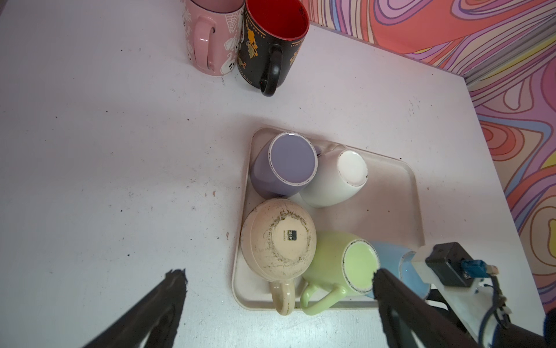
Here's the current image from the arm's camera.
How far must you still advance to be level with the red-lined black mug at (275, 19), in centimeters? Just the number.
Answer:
36.5
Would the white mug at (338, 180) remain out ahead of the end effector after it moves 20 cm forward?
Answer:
Nope
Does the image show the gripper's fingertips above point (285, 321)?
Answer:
Yep
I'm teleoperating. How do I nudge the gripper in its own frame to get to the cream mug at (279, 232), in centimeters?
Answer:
right by 0.1, down by 7.5, forward by 11.2
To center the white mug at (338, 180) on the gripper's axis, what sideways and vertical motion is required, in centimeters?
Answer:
right by 8.4, down by 4.3
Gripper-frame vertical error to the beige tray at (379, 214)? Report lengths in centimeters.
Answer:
down by 16.3
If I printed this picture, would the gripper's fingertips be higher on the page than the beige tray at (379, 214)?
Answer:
Nope
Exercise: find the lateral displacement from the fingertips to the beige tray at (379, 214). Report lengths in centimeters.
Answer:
right by 20.6
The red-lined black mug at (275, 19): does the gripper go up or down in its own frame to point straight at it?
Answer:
up
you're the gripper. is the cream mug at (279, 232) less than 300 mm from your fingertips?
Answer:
Yep
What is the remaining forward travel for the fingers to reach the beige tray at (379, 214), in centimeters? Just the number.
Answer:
25.1
